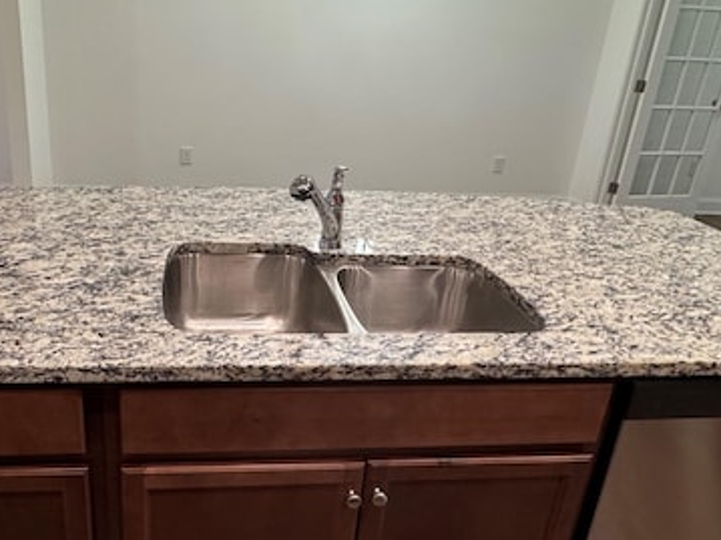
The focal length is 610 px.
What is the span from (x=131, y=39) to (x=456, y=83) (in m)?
2.29

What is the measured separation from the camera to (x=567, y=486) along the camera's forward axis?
48.8 inches

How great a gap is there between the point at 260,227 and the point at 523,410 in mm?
788

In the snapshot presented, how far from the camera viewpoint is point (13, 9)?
3105 millimetres

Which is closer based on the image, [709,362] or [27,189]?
[709,362]

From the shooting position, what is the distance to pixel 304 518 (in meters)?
1.13

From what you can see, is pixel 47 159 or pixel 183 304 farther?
pixel 47 159

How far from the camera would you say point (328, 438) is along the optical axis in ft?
3.50

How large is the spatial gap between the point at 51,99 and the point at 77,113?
0.19 meters

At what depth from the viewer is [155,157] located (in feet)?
13.4

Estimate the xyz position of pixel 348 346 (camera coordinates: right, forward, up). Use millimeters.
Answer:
(-27, 1046, -128)

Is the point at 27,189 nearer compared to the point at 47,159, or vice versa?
the point at 27,189

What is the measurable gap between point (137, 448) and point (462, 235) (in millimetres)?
1004

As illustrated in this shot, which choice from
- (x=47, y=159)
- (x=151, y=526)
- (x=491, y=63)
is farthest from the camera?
(x=491, y=63)

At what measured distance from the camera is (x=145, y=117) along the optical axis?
3.97 meters

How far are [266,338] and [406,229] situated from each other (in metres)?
0.74

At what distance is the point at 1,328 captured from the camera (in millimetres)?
926

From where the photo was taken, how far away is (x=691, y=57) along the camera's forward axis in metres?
4.49

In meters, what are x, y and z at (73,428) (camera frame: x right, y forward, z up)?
(-0.47, 0.94, -0.26)

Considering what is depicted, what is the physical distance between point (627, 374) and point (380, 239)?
66cm

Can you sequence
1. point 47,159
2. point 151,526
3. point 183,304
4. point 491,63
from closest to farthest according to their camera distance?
point 151,526 → point 183,304 → point 47,159 → point 491,63

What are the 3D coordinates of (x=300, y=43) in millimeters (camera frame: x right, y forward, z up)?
(-425, 4086, 1547)

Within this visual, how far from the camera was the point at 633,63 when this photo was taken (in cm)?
439
